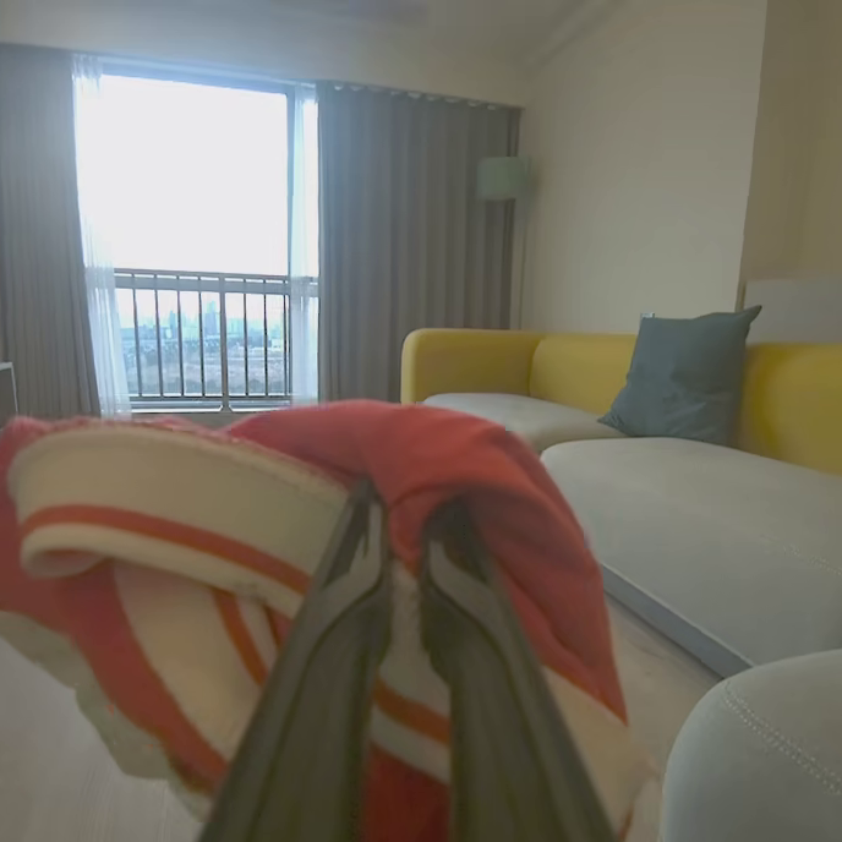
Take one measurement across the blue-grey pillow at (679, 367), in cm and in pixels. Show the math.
Physical size ~ 35.6 cm
Edge pixels: (633, 358), (742, 380)
Apparent size = sqrt((742 - 633)**2 + (380 - 358)**2) = 111 px
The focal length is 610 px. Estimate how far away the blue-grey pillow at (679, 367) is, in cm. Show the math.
Depth = focal length * physical size / apparent size = 610 * 35.6 / 111 = 195.6 cm
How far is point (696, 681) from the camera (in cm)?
118.3
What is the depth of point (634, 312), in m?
2.724
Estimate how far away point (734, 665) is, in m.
1.117
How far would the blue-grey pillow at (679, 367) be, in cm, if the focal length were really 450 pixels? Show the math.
Depth = focal length * physical size / apparent size = 450 * 35.6 / 111 = 144.3 cm
